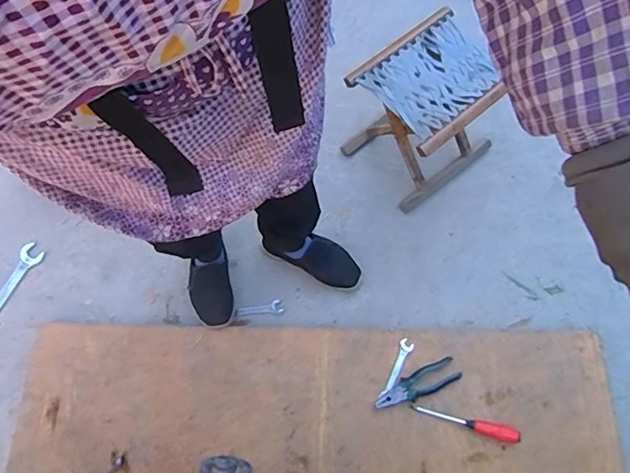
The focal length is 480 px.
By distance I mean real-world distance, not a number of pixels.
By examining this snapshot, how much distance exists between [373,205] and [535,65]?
96.1 centimetres

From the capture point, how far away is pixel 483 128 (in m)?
1.221

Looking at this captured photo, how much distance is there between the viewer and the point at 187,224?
0.773 metres

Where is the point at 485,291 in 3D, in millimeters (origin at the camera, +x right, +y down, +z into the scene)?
(402, 130, 1135)

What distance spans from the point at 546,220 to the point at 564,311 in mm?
218

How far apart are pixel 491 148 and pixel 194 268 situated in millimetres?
791

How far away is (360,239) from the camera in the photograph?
46.99 inches

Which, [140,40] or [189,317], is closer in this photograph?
[140,40]

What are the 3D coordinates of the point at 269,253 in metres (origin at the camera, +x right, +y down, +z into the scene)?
(-0.111, 0.040, 1.172)

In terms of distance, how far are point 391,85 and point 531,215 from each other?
47.2 centimetres

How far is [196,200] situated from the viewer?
26.11 inches

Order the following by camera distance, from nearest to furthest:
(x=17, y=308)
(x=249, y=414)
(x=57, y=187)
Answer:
1. (x=57, y=187)
2. (x=249, y=414)
3. (x=17, y=308)

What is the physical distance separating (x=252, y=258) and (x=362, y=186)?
13.24 inches

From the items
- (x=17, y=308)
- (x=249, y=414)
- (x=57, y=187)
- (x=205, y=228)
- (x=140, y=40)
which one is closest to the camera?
(x=140, y=40)

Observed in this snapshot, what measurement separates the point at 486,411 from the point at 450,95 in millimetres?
670

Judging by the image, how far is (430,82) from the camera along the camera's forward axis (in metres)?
1.019

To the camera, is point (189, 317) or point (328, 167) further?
point (328, 167)

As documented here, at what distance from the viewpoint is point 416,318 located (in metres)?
1.110

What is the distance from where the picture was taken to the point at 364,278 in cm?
115.6

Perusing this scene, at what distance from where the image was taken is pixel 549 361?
103.8 cm

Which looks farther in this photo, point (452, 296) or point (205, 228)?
point (452, 296)

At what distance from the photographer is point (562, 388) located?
1.015m

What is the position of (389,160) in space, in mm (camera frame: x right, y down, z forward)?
(192, -196, 1241)
